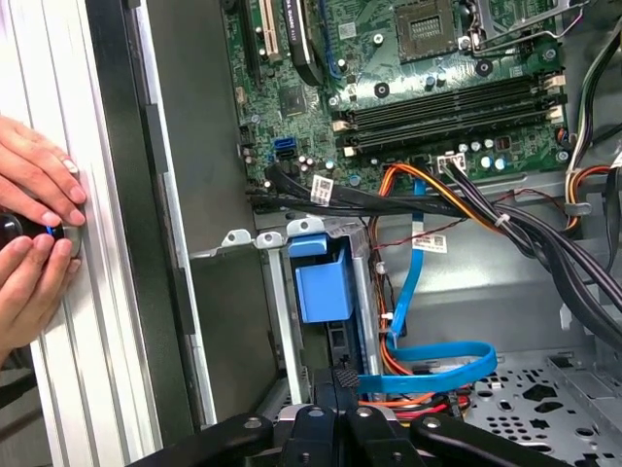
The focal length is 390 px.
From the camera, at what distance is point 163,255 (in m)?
0.17

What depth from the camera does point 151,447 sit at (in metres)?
0.39

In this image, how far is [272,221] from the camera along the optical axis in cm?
33.7

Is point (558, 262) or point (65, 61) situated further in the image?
point (65, 61)

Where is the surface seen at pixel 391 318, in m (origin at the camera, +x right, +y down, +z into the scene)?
(0.054, 0.053, 0.252)

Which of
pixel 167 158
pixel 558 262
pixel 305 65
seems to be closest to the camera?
pixel 167 158

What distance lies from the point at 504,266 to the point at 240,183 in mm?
219

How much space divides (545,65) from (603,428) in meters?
0.24

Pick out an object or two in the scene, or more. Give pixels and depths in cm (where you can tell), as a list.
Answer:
- blue ribbon cable (428, 380)
- disk (323, 282): 17.6 cm

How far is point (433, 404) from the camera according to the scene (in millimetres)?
180

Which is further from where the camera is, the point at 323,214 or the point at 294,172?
the point at 294,172

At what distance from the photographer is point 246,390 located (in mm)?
260

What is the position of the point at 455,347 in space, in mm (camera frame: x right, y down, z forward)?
(78, 59, 205)

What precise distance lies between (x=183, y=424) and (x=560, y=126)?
0.31 metres

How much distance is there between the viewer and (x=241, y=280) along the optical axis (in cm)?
29.2

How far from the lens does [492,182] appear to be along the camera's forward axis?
0.962 feet

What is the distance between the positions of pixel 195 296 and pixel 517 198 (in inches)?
9.58

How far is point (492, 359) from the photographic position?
170 mm
